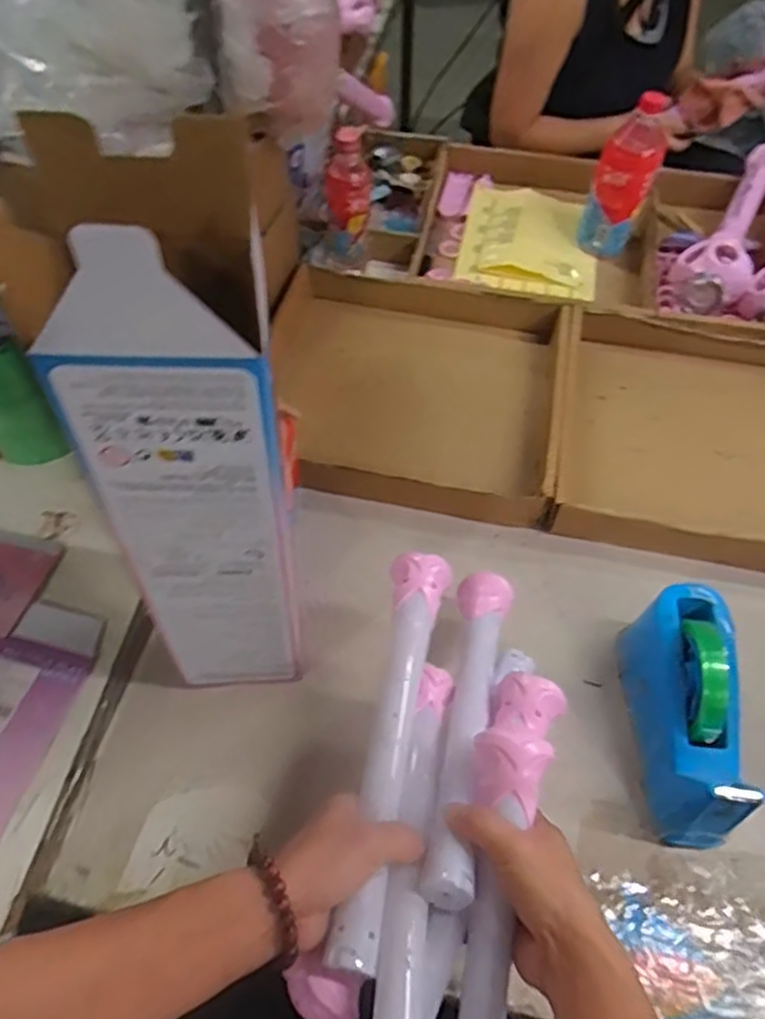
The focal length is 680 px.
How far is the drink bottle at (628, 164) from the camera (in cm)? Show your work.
Edges: (660, 92), (587, 254)
Physical size ≈ 25.7 cm
Apparent size = √((660 − 587)² + (254 − 92)²) = 178 px
Depth = focal length × physical size ÷ apparent size = 680 × 25.7 ÷ 178 = 98.2 cm
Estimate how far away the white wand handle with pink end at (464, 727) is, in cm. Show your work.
Edges: (487, 573), (442, 909)
Physical size ≈ 26.9 cm
Apparent size = √((487 − 442)² + (909 − 573)²) = 339 px
Depth = focal length × physical size ÷ apparent size = 680 × 26.9 ÷ 339 = 54.0 cm
